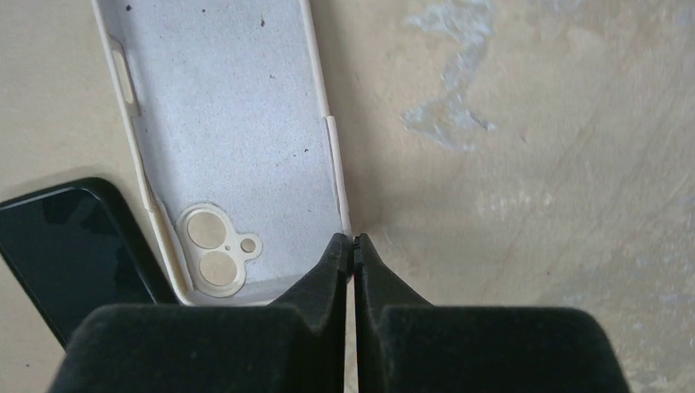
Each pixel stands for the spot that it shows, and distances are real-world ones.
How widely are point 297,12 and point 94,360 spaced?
142mm

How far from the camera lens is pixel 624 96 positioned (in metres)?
0.14

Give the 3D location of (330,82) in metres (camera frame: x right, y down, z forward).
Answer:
(-0.007, -0.047, 0.153)

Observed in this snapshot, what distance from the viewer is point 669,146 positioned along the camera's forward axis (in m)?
0.14

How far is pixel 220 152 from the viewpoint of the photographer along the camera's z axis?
160mm

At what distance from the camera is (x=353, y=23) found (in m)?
0.14

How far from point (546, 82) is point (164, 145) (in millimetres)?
160

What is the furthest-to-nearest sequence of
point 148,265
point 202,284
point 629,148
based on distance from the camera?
point 148,265 → point 202,284 → point 629,148

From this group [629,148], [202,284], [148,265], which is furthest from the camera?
[148,265]

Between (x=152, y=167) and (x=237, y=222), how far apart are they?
4.5 cm

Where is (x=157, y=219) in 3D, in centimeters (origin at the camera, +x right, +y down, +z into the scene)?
(-8.5, 1.0, 16.6)

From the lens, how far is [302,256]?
16.2cm

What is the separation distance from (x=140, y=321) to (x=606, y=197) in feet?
0.57

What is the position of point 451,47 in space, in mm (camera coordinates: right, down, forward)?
(40, -58, 142)

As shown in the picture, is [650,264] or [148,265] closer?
[650,264]

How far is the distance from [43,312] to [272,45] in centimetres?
19.4

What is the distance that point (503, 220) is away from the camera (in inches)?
6.39

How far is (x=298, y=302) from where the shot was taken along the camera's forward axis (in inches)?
3.15

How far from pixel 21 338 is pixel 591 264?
0.33m

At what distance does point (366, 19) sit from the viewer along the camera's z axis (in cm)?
14.3

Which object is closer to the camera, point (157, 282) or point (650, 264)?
point (650, 264)

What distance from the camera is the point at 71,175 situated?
0.611 ft

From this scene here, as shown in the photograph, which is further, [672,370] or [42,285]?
[42,285]
